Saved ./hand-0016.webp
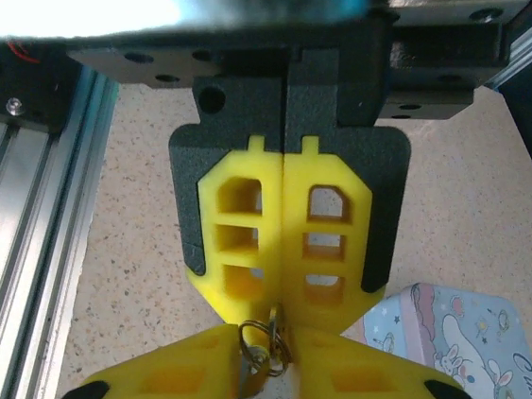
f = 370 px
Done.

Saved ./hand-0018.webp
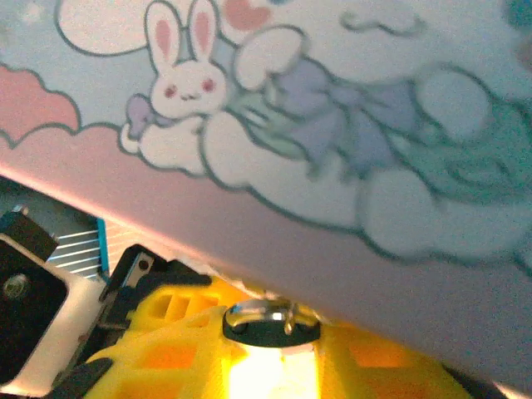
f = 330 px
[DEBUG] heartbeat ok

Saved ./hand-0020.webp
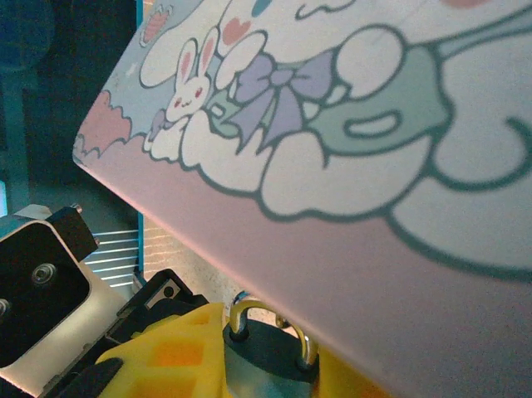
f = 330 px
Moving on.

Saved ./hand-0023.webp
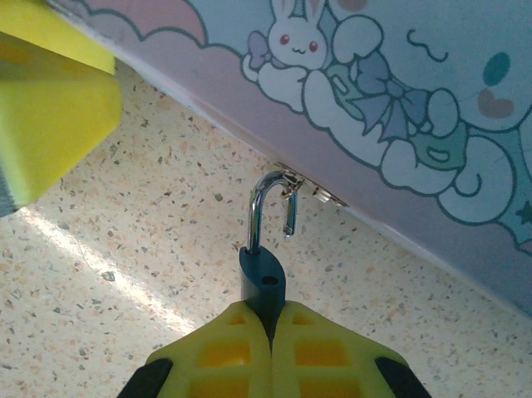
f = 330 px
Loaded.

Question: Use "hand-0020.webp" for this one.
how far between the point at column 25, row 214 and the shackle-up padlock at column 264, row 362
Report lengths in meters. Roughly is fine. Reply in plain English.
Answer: Roughly 0.12 meters in a straight line.

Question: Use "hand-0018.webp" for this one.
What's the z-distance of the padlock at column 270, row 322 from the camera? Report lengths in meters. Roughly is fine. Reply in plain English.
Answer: The padlock at column 270, row 322 sits about 0.08 meters away.

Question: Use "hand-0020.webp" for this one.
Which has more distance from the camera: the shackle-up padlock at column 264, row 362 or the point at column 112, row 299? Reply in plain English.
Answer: The point at column 112, row 299 is the farther one.

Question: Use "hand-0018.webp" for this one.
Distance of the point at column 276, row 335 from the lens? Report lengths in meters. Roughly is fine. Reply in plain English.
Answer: About 0.08 meters.

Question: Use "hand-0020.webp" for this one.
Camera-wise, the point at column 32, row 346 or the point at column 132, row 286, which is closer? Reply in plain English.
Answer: I'd say the point at column 32, row 346.

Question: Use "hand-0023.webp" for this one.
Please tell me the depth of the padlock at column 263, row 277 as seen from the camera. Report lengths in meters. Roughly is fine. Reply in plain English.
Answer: That's 0.09 meters.

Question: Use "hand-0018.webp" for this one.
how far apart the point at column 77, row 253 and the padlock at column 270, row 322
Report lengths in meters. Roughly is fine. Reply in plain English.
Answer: I get 0.66 meters.

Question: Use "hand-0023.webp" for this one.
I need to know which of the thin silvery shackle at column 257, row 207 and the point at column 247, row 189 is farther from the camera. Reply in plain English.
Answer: The point at column 247, row 189, I'd say.

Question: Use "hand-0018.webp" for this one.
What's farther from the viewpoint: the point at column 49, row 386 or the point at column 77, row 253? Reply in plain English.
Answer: The point at column 77, row 253 lies farther out.

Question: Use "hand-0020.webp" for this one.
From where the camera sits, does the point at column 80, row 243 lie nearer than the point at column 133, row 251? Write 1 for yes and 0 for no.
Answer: 1

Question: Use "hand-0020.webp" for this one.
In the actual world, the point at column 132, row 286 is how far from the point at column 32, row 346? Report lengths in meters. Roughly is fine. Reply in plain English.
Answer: Roughly 0.59 meters in a straight line.

